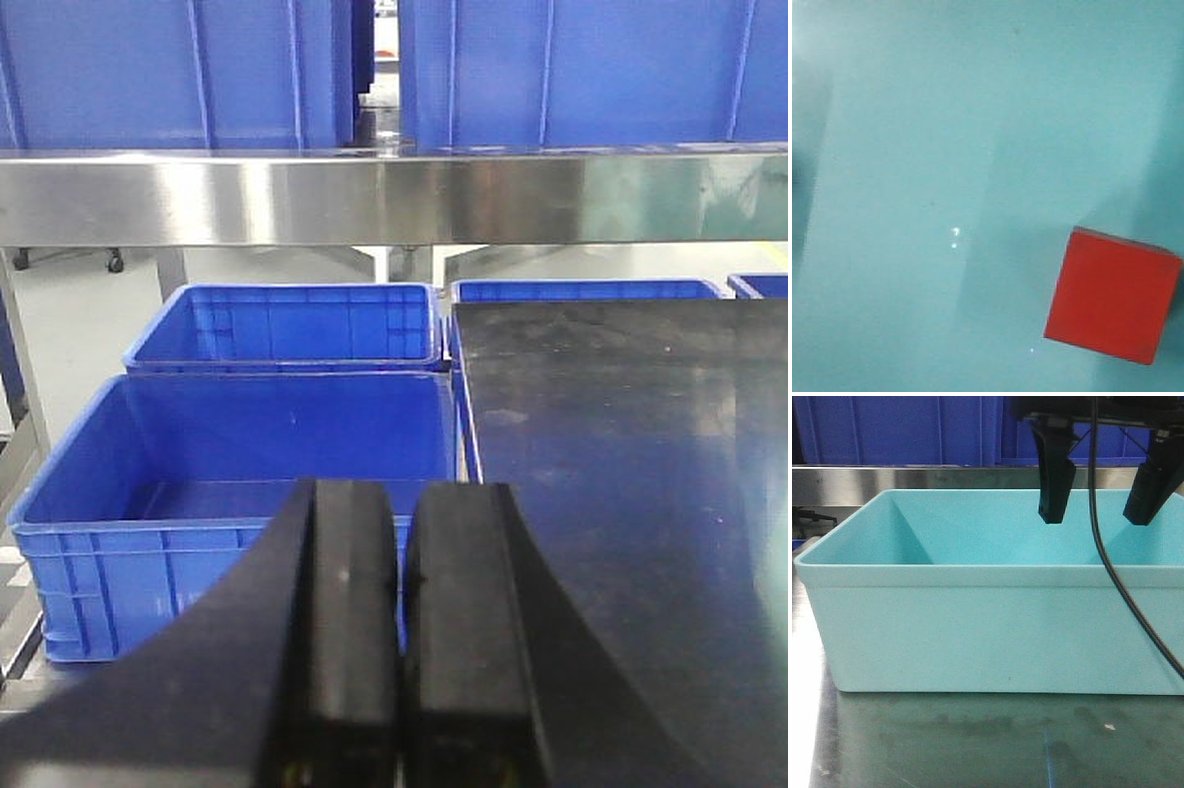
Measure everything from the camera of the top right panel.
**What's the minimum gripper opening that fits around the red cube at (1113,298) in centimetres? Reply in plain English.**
About 3.5 cm.

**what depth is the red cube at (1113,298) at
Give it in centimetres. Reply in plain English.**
Depth: 18.6 cm.

